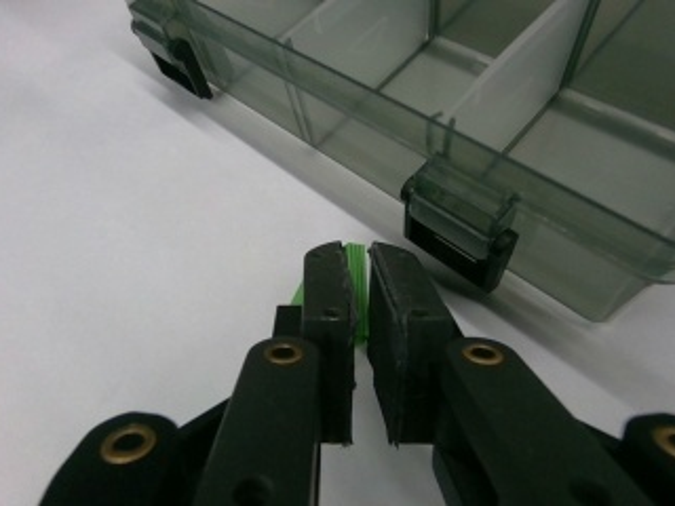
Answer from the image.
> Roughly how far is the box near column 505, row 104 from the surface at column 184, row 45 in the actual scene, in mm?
101
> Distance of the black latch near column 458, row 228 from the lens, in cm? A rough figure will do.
10
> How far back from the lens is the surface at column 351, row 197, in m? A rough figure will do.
0.14
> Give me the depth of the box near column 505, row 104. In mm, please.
114
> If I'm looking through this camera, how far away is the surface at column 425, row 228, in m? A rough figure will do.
0.11
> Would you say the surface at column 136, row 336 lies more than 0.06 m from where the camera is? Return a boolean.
true
